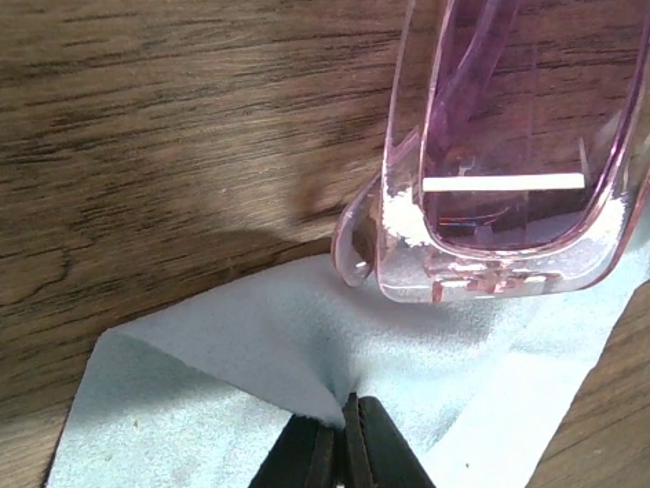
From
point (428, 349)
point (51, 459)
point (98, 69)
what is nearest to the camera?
point (98, 69)

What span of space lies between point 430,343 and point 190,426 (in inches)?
1.96

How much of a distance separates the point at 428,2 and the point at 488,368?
0.09 m

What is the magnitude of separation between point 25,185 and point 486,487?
149 mm

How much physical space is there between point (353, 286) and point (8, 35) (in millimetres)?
65

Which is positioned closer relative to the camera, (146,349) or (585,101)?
(146,349)

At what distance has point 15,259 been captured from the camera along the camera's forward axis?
0.08 m

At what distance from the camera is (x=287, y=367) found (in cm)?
9.7

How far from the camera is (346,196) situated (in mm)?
96

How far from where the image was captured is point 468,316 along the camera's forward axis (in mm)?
116

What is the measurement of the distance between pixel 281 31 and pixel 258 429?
7.3 centimetres

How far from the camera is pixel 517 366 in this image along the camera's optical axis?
0.462 feet

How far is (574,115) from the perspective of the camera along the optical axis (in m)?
0.11

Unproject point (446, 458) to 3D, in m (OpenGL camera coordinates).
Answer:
(0.033, -0.057, -0.145)

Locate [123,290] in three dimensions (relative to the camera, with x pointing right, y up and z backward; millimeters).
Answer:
(-31, -7, -85)

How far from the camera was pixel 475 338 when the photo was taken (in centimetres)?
11.9

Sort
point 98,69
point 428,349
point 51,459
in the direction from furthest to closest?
point 428,349
point 51,459
point 98,69

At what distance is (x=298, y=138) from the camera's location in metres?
0.09

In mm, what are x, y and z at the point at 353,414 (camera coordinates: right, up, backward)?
(4, -26, -84)

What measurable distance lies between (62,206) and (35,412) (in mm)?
35

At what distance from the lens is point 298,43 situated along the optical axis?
81 millimetres

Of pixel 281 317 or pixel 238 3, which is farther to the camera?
pixel 281 317

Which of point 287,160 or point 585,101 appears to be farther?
point 585,101
